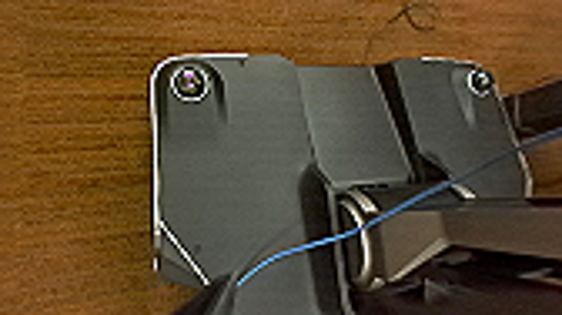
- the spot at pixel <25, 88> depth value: 619 millimeters
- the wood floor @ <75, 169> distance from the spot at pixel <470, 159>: 792 millimeters
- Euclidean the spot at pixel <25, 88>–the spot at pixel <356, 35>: 804 millimeters
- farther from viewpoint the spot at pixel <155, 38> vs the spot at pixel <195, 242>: the spot at pixel <155, 38>
